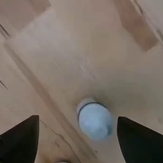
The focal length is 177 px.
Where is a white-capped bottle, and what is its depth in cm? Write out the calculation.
Position in the image: (95, 119)
Edges: (82, 131), (106, 107)
Apparent size = √((106 − 82)² + (131 − 107)²) = 34 px
Real size ≈ 1.7 cm
Distance = focal length × real size / apparent size = 177 × 1.7 / 34 = 8.8 cm
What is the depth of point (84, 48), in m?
0.121
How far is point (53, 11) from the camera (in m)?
0.119
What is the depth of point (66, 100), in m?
0.125
